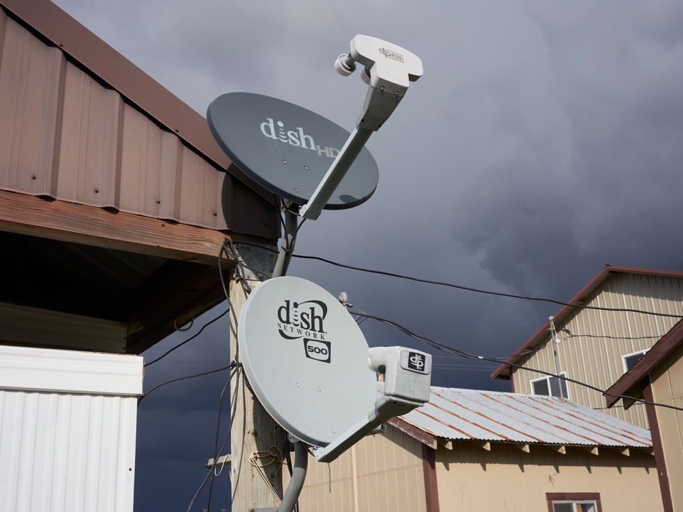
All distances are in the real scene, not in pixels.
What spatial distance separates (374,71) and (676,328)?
6.77 metres

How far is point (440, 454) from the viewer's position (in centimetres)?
1090

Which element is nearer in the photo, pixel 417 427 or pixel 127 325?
pixel 127 325

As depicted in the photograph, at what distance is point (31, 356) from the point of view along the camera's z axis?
453 cm

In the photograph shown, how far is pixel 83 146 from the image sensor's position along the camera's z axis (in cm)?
502

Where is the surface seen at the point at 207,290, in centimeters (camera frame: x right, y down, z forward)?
(-117, 30, 632)

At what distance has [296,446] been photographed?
174 inches

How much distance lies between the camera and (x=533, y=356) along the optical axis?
68.3 ft

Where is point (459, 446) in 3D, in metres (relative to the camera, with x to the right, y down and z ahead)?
(1.83, 2.95, 11.17)

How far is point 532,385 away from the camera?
20.5 metres

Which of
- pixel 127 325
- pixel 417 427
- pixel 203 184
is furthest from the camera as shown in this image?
pixel 417 427

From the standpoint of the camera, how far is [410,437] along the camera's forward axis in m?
11.4

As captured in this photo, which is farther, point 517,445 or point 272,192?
point 517,445

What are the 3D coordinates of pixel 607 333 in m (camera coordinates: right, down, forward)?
(6.95, 2.03, 18.81)

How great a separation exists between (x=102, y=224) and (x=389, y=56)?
2.30 m

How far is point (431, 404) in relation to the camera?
12.7 m

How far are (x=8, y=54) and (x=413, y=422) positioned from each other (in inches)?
314

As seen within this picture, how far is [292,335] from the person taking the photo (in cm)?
469

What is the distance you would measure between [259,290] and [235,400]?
82 cm

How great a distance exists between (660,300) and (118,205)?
15.8 m

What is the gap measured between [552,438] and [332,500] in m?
4.05

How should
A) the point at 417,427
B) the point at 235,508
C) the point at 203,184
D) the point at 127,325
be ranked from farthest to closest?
the point at 417,427, the point at 127,325, the point at 203,184, the point at 235,508

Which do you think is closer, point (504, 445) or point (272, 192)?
point (272, 192)
